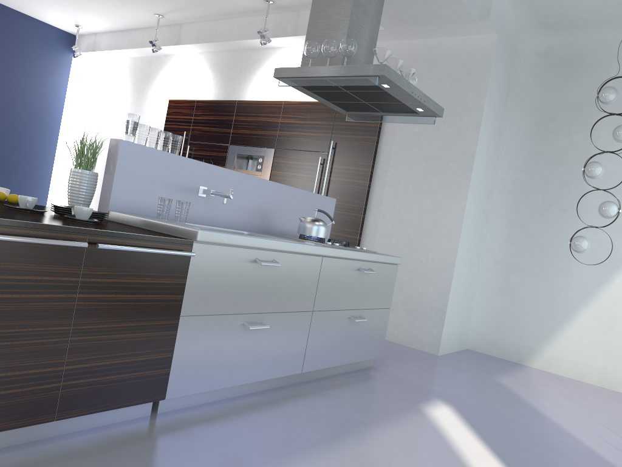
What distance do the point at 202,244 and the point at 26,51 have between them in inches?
304

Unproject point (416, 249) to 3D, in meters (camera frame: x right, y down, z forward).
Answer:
(1.09, 0.16, 5.54)

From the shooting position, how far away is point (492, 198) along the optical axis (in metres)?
5.89

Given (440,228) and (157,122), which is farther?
(157,122)

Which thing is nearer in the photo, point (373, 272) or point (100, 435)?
point (100, 435)

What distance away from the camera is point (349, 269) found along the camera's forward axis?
3.71m

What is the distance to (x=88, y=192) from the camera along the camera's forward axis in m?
2.97

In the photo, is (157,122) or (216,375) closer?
(216,375)

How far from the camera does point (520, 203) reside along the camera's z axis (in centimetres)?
583

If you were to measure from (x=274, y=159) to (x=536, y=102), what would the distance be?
120 inches

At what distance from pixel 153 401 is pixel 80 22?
301 inches

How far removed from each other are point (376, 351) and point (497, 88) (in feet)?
9.98

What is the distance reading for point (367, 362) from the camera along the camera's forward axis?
4274mm

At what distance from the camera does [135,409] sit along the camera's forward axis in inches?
97.7

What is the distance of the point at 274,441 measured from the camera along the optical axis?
8.24 feet

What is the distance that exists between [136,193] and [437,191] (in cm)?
332

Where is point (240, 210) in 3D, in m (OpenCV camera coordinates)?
(-0.50, -0.16, 3.77)

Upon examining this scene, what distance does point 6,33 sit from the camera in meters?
8.26

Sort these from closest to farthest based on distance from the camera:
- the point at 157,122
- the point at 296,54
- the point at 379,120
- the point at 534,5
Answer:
the point at 379,120, the point at 534,5, the point at 296,54, the point at 157,122

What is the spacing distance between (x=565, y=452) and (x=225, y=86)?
6.00 metres

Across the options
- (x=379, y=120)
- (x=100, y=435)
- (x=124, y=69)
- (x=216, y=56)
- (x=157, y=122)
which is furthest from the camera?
(x=124, y=69)

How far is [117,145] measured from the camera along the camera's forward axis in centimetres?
295

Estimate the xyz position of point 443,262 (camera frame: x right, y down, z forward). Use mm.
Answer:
(1316, 287, 5365)
